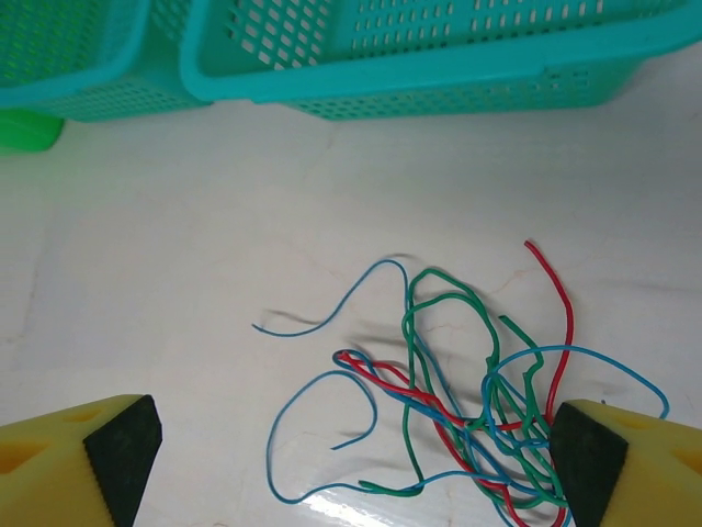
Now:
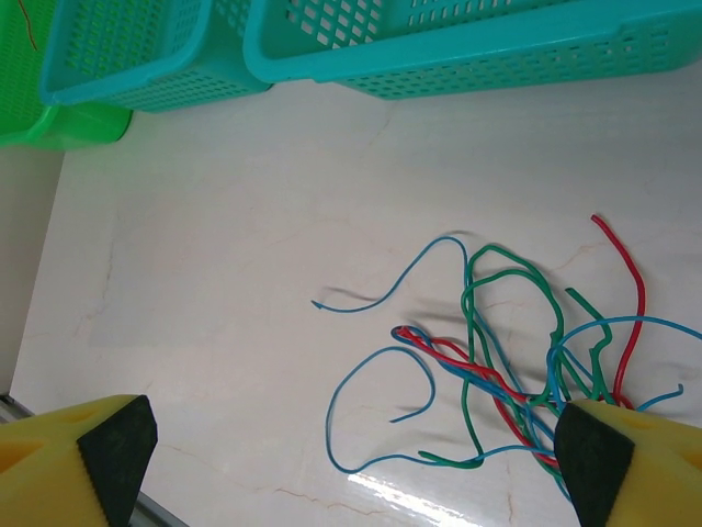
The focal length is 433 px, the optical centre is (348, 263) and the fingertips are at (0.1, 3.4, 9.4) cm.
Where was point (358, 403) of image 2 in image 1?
[300, 430]
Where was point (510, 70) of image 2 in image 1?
[448, 99]
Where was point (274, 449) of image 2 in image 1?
[212, 481]
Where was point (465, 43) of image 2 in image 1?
[403, 73]
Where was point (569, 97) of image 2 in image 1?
[504, 126]
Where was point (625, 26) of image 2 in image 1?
[549, 67]
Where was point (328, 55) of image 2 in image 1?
[268, 76]
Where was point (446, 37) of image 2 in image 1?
[387, 66]
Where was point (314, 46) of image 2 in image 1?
[254, 66]
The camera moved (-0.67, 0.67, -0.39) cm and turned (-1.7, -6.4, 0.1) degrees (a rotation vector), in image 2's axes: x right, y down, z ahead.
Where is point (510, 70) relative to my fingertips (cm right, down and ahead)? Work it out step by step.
Match in image 1: (448, 99)
Lens distortion: small
Corrected for the turn = (448, 99) rotated by (1.7, 6.4, -0.1) degrees = (502, 78)
Parallax in x = 502 - 510 = -8 px, too small to triangulate
Estimated depth ~ 23.3 cm
Right of the camera = (x - centre x) * depth / focal length = (510 - 348) * 23.3 / 433 = 8.7 cm
Down from the camera = (y - centre y) * depth / focal length = (70 - 263) * 23.3 / 433 = -10.4 cm
Offset = (right, down, depth) - fingertips = (8.7, -10.4, 23.3) - (0.1, 3.4, 9.4) = (8.6, -13.8, 13.9) cm
Between the fingers? no
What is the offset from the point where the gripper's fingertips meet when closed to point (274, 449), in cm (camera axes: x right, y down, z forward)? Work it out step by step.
Match in image 1: (212, 481)
Lens distortion: small
Corrected for the turn = (212, 481) rotated by (1.7, 6.4, -0.1) degrees = (265, 460)
Parallax in y = 460 - 449 = 11 px
Pixels from centre = 460 - 263 = 197 px
Depth = (focal length * move down - pixels from centre * move ahead) / parallax = (433 * 0.67 - 197 * (-0.39)) / 11 = (290.11 - (-76.83)) / 11 = 366.94 / 11 = 33.4 cm
Right of the camera ~ -5.8 cm
Down from the camera ~ 14.5 cm
Offset = (right, down, depth) - fingertips = (-5.8, 14.5, 33.4) - (0.1, 3.4, 9.4) = (-5.9, 11.1, 24.0) cm
Between the fingers? no
